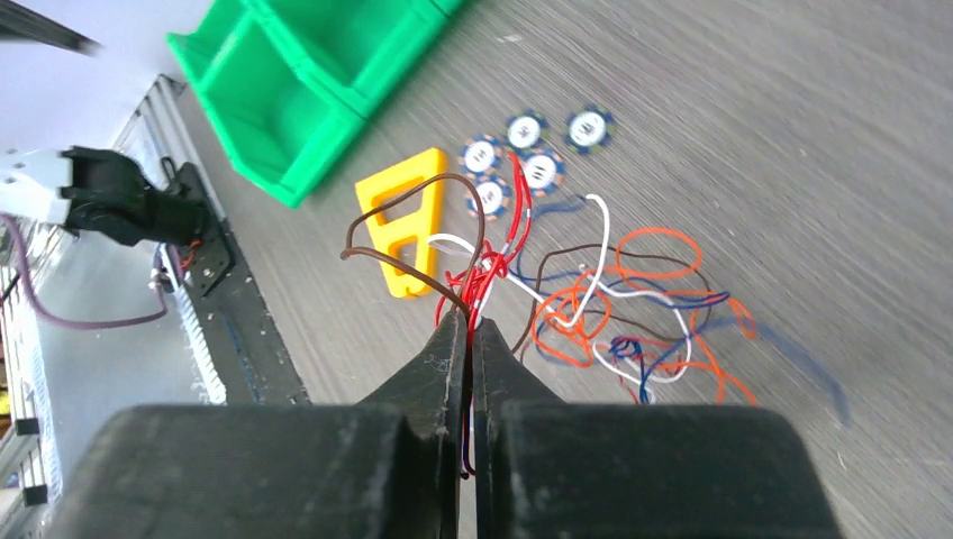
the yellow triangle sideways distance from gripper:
70 mm left
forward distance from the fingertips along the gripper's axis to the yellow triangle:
222 mm
